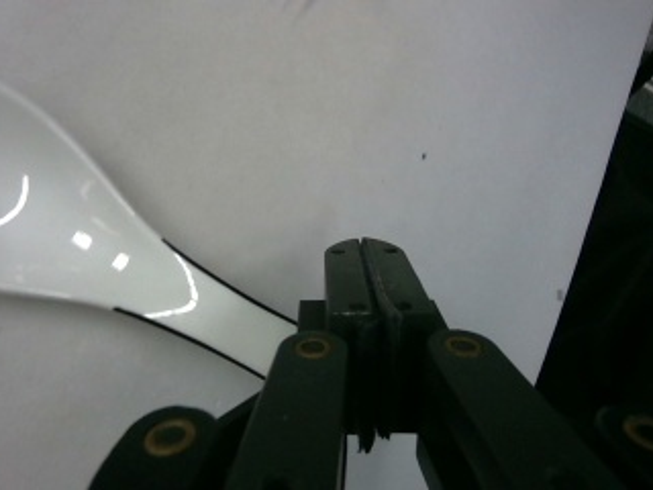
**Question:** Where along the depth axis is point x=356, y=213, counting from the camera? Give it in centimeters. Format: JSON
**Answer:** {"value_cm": 12.7}

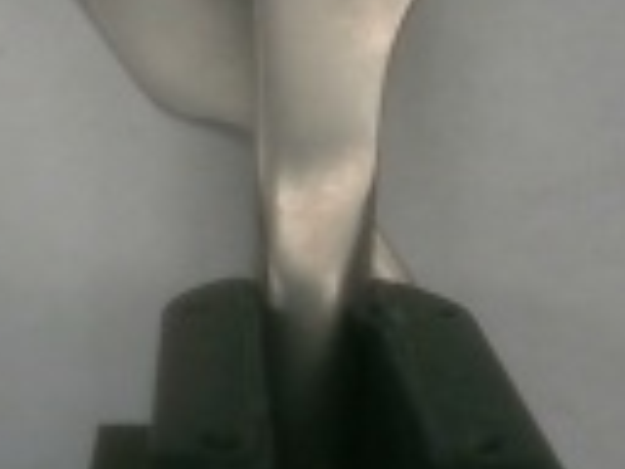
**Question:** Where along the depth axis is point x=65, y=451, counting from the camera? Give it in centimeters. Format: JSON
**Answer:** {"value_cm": 11.6}

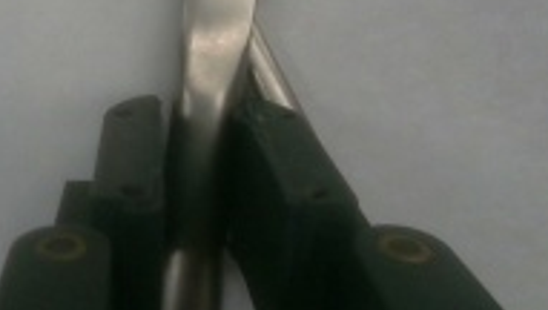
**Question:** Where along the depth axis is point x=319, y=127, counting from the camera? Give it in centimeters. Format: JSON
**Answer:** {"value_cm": 11.4}

